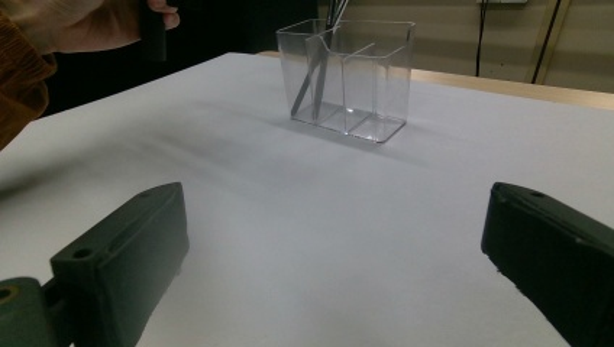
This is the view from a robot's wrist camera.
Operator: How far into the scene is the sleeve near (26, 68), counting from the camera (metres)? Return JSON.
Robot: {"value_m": 0.271}
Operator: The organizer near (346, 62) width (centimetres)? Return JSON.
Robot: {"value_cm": 13.1}
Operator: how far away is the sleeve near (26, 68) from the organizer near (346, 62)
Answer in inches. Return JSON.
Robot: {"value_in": 11.0}
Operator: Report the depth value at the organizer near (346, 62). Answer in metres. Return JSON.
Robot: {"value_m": 0.284}
